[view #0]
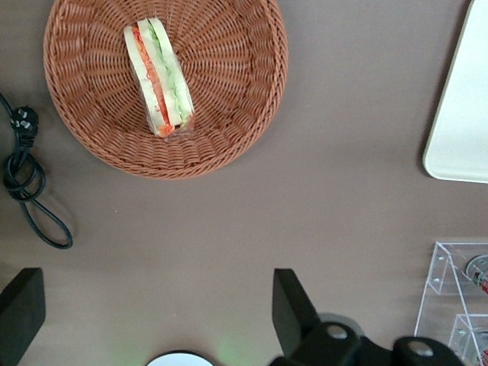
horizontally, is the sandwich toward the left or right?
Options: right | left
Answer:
left
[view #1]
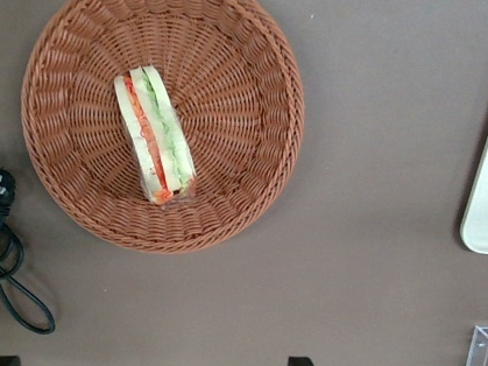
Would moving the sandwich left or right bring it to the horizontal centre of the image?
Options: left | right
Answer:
right
